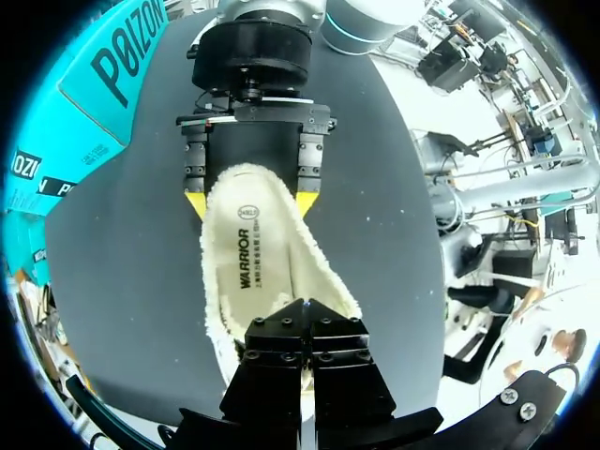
Which has the lower depth value, the surface at (378, 147) or the surface at (253, 313)? -> The surface at (253, 313)
Give the 3D distance separating the surface at (169, 220) and the surface at (253, 313). Give it in cm. -> About 13 cm
Which has the larger depth value, the surface at (169, 220) or the surface at (221, 235)? -> The surface at (169, 220)
Distance between the surface at (221, 235) and the surface at (319, 282) please
Give it in cm. -> About 8 cm
Which is closest to the camera between the surface at (173, 340) and the surface at (319, 282)? -> The surface at (319, 282)
